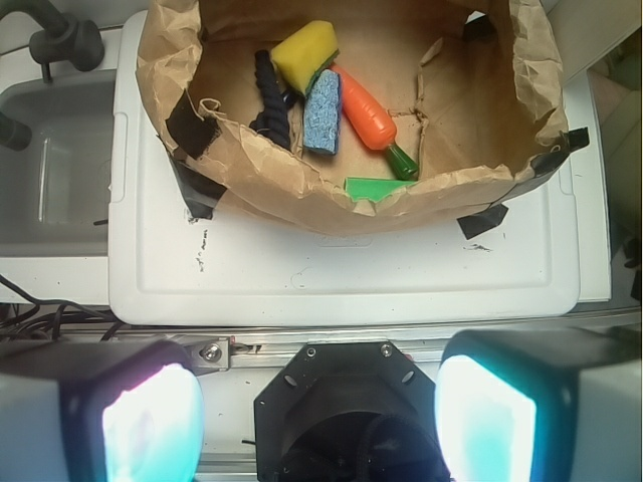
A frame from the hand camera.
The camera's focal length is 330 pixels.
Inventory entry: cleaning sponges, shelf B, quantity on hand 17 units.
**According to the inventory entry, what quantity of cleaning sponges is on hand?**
The entry lists 17 units of cleaning sponges on hand.

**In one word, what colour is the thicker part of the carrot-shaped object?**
Orange

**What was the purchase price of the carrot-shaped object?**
The photo cannot show that.

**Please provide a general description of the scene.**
An open brown paper container, held with pieces of black tape, rests on a white surface and holds several small items, including a carrot-shaped object and sponge-like blocks. A grey basin with a dark faucet is visible at the left. Parts of a gripper with two brightly glowing pads appear along the bottom edge.

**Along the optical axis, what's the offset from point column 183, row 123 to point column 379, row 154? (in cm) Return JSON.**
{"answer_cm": 11.6}

